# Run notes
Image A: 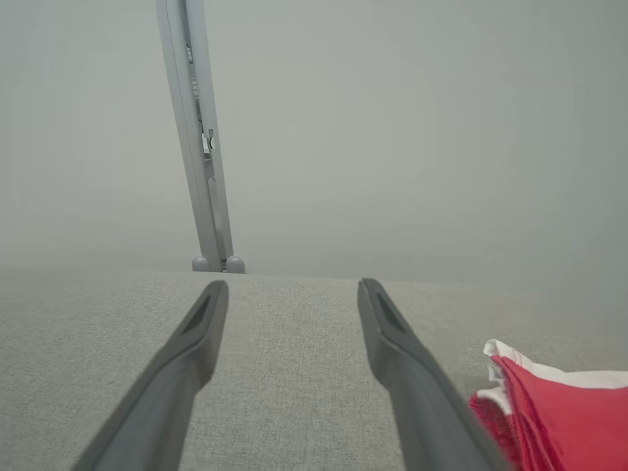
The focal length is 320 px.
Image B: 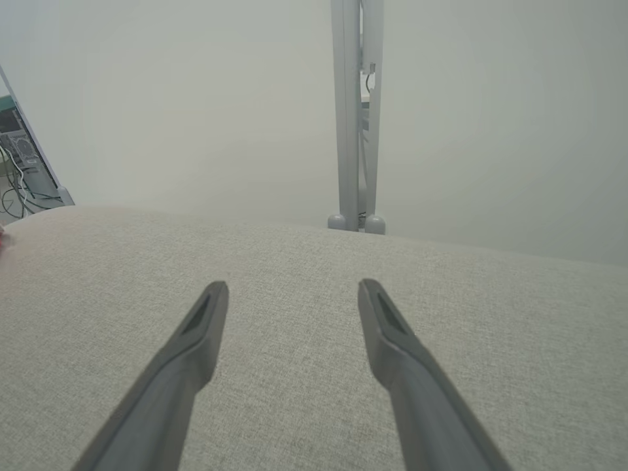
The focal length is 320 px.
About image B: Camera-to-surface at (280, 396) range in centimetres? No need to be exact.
18 centimeters

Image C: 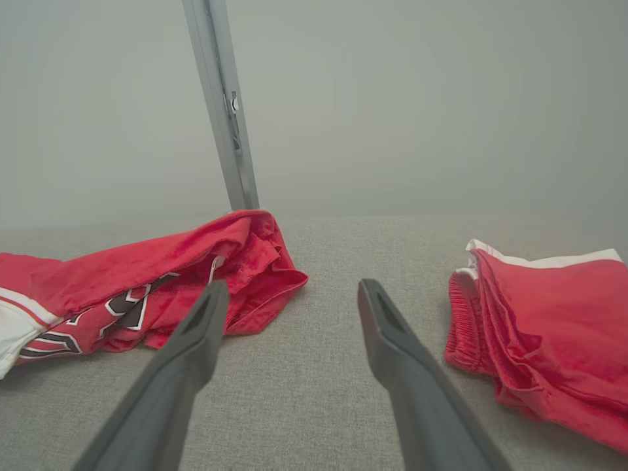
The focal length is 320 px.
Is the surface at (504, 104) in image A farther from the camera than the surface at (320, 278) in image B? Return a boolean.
true

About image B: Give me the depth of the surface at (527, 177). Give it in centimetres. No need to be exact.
53 centimeters

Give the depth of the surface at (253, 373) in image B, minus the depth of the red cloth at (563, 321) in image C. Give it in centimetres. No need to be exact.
-3 centimeters

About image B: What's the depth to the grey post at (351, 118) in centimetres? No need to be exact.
58 centimeters

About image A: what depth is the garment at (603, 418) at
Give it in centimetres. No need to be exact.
18 centimeters

